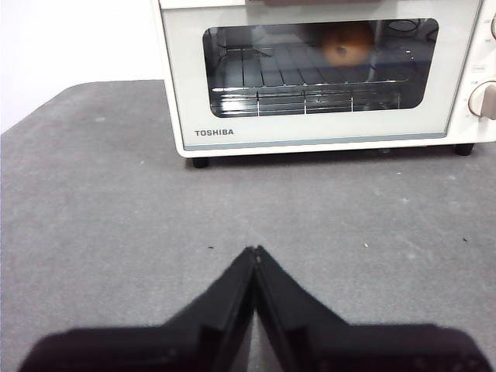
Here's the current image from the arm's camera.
Q: Which ways, and how much each, should the gripper shift so its fingertips land on the oven? Give it in centimetres.
A: right 16.2 cm, up 4.7 cm and forward 26.7 cm
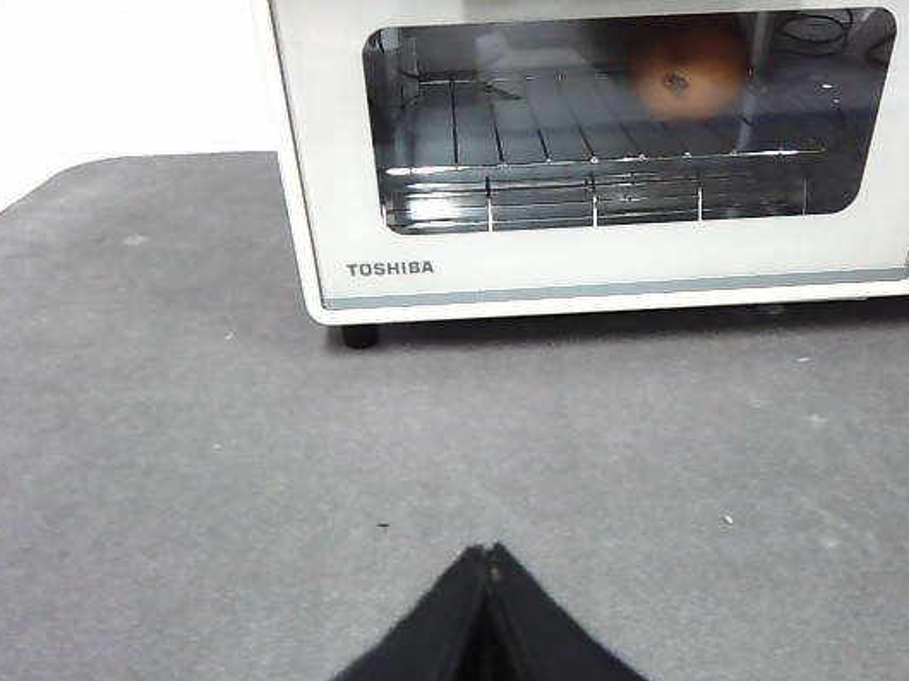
Q: Which ways, and how much each, should the gripper shift so its fingertips land on the oven? Give it in centimetres.
A: right 8.2 cm, up 4.2 cm and forward 27.0 cm
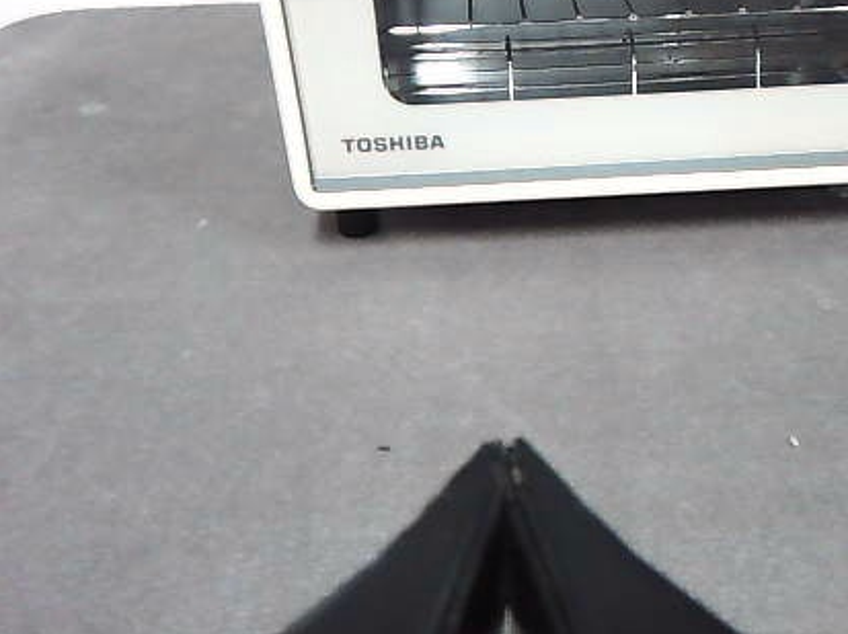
Q: Which ways, and how much each, should the gripper shift so its fingertips land on the oven? Give it in centimetres.
A: right 4.7 cm, up 2.8 cm and forward 27.0 cm
